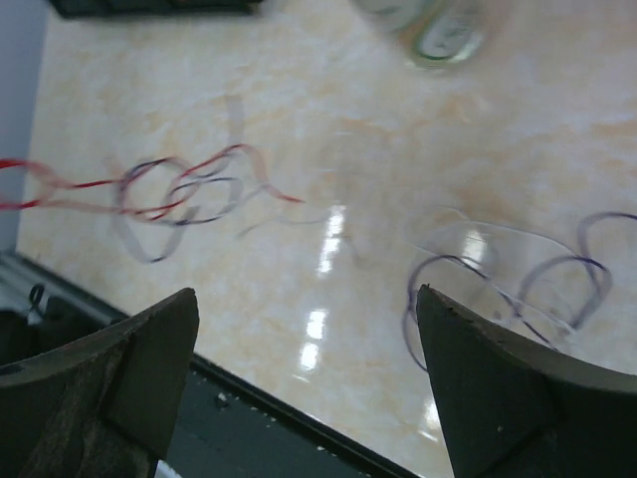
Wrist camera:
Q1. Which of the point at (255, 218) or the point at (598, 117) is the shorter distance from the camera? Answer in JSON.
A1. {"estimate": "point at (598, 117)"}

Q2. farther from camera: the point at (498, 218) than the point at (134, 338)? Answer in JSON.
A2. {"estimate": true}

Q3. How far is the point at (498, 218) located from the point at (304, 285)? Measure in inches. Answer in JSON.
A3. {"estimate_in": 6.7}

